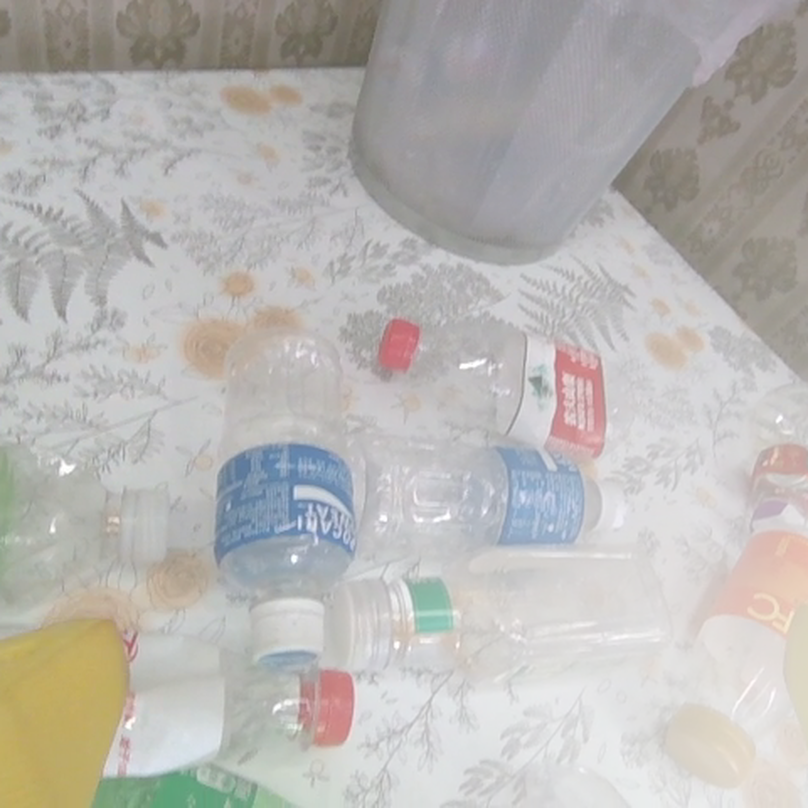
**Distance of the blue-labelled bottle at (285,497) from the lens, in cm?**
roughly 28.1 centimeters

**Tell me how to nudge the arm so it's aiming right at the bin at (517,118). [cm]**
right by 4.9 centimeters, up by 5.4 centimeters

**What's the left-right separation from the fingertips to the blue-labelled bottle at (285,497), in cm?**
left by 6.8 centimeters

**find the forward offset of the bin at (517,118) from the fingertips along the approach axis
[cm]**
roughly 40.4 centimeters

